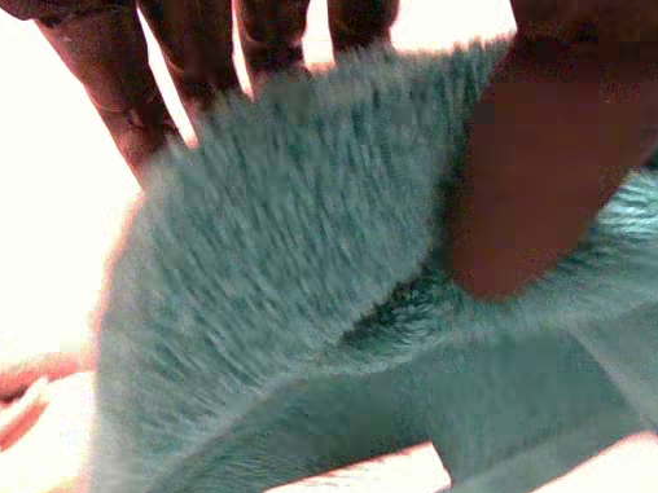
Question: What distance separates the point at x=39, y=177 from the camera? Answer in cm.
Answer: ~51.4 centimeters

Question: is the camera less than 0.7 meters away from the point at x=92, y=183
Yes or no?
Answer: Yes

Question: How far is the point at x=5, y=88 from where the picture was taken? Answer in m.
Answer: ~0.498 meters

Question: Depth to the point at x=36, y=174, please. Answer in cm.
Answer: ~51.3 centimeters

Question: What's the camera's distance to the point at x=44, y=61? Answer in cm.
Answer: ~50.7 centimeters

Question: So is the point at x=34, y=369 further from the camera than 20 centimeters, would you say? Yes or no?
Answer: Yes

